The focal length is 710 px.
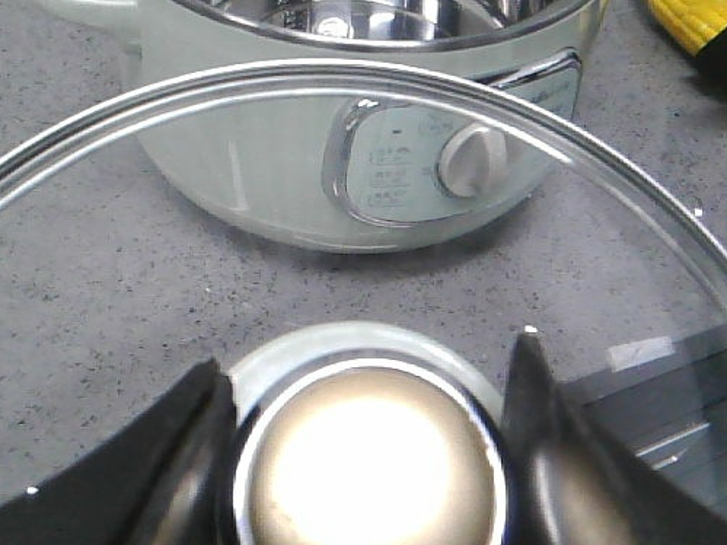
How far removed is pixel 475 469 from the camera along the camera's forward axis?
4.02 inches

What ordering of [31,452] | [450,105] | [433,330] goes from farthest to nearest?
[433,330] > [31,452] > [450,105]

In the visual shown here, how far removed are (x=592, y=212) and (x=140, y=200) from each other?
0.251 meters

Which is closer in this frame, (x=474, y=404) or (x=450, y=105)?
(x=474, y=404)

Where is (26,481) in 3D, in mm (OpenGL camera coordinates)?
(-133, -82, -290)

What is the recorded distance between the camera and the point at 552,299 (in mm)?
361

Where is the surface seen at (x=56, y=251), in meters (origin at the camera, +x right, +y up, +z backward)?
(-0.153, 0.011, -0.364)

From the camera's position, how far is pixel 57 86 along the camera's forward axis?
1.463ft

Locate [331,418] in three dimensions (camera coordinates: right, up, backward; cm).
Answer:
(-0.5, -2.2, -10.6)

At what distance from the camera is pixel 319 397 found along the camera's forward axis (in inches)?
4.24

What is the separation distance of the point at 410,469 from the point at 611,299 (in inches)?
11.34

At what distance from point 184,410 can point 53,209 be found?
1.043ft

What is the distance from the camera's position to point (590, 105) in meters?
0.466

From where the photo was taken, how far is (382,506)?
0.325 feet

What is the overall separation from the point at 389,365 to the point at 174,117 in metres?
0.096

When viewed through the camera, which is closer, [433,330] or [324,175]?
[324,175]

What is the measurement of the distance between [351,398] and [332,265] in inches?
10.26

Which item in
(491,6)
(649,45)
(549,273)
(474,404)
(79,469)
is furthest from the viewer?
(649,45)

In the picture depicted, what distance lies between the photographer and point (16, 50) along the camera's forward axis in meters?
0.467

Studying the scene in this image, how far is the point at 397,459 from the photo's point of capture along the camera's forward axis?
10.3 cm

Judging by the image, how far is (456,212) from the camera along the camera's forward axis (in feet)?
1.043

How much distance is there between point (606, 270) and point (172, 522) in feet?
1.073

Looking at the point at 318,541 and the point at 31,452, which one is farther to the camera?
the point at 31,452
